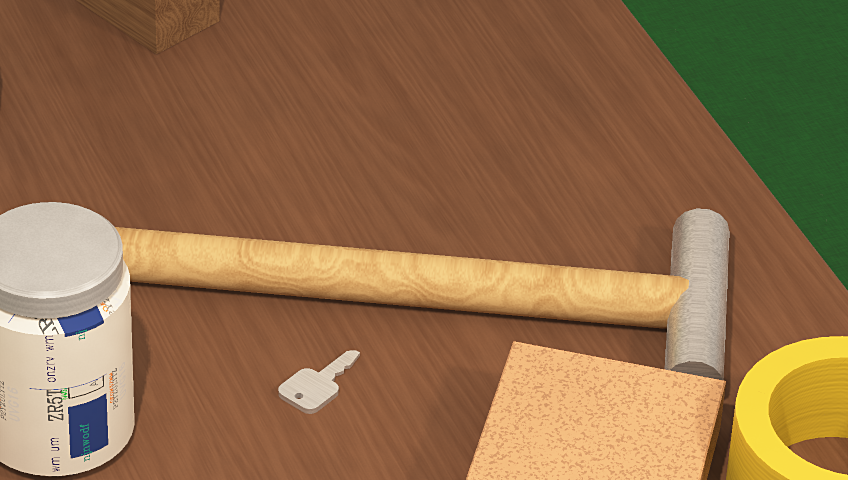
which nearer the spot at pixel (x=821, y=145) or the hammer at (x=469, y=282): The hammer at (x=469, y=282).
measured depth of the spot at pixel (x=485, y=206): 1.61 meters.
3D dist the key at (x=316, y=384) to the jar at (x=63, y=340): 0.15 meters.
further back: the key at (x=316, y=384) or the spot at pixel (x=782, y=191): The spot at pixel (x=782, y=191).
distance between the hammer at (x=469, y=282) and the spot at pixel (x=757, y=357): 0.14 meters.
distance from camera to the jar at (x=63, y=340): 1.40 meters.
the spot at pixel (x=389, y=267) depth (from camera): 1.53 meters.
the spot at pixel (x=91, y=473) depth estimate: 1.45 meters.
